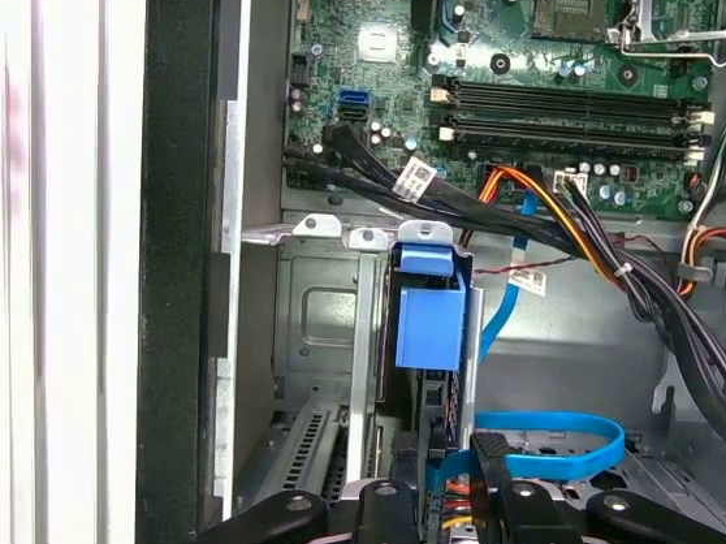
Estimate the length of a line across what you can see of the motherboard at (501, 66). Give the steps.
Actual size ≈ 24.3 cm
Endpoints: (292, 53), (710, 80)
Size in pixels = √((710 − 292)² + (80 − 53)²) = 419 px
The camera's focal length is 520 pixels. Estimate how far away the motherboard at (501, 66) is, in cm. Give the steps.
Distance from the camera = focal length × actual size / size in pixels = 520 × 24.3 / 419 = 30.2 cm
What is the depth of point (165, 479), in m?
0.153
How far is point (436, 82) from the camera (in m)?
0.287
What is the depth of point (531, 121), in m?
0.294
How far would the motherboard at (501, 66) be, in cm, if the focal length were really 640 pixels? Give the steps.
Distance from the camera = focal length × actual size / size in pixels = 640 × 24.3 / 419 = 37.1 cm
